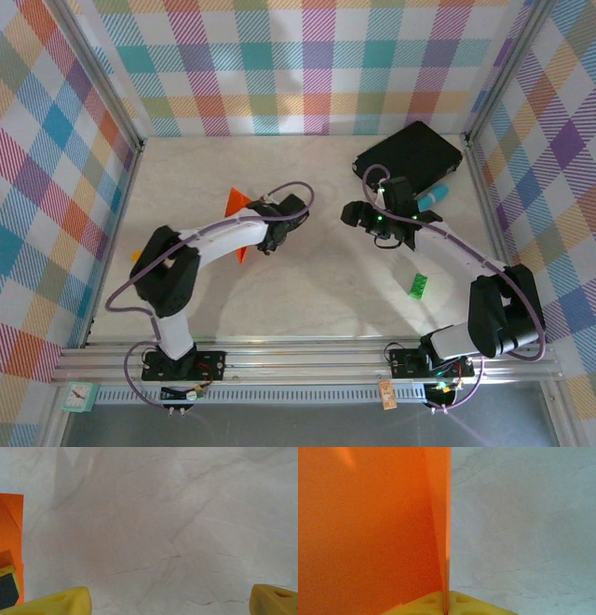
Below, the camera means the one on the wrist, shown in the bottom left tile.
- How far is the paper plane at column 7, row 529 from me, looking through this camera in cm?
- 27.9 cm
- The paper plane at column 7, row 529 sideways from the fingers: how far in cm?
- left 21.0 cm
